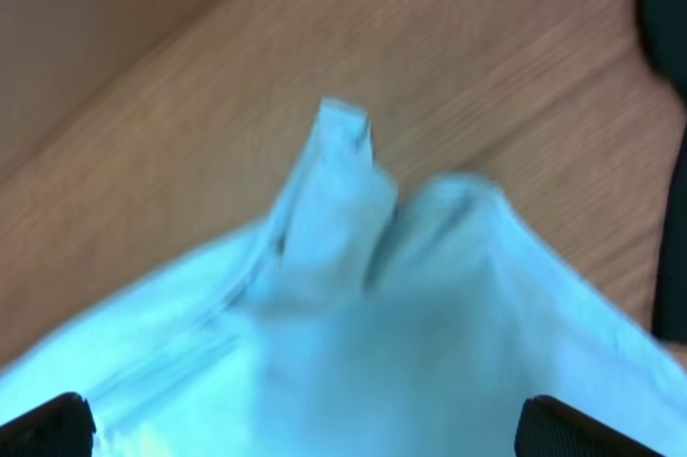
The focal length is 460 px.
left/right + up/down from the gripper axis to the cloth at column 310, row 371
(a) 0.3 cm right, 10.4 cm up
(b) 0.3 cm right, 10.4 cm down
b
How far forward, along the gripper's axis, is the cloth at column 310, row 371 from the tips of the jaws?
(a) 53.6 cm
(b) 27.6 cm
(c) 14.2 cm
c
